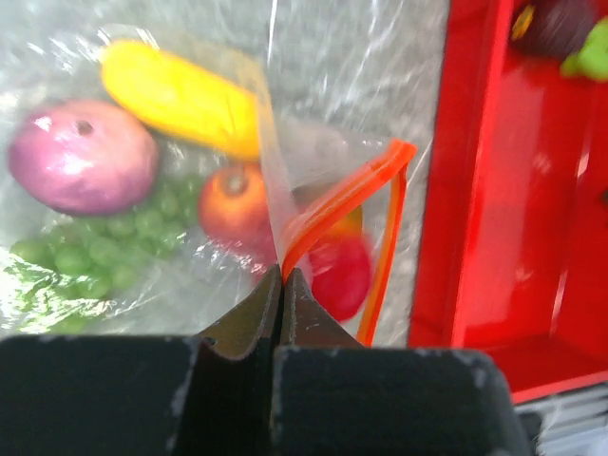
1. Please compare the spot at pixel 126,137 and the spot at pixel 423,145 and say which is nearer to the camera.
The spot at pixel 126,137, it seems.
2. Please compare the spot at pixel 45,27 and the spot at pixel 492,338 and say which is nearer to the camera.
The spot at pixel 45,27, it seems.
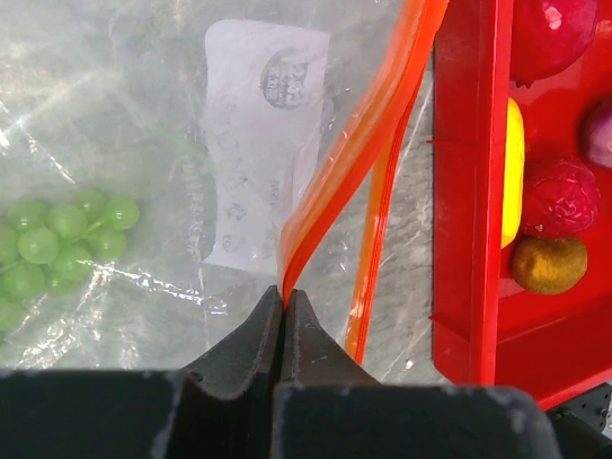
3. Please compare the spot at pixel 89,46 and the spot at pixel 467,255 and say which is nearer to the camera.
The spot at pixel 89,46, it seems.
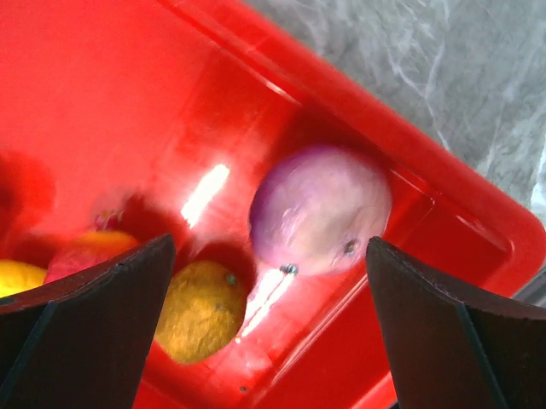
4. Please compare the spot at pixel 531,140 and the spot at pixel 471,386 and say which is nearer to the camera.
The spot at pixel 471,386, it seems.
